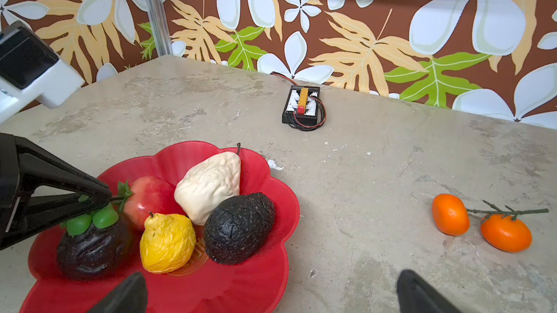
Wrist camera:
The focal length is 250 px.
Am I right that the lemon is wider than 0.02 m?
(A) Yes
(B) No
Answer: (A) Yes
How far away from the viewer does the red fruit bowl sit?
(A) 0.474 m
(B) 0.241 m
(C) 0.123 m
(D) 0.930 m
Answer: (B) 0.241 m
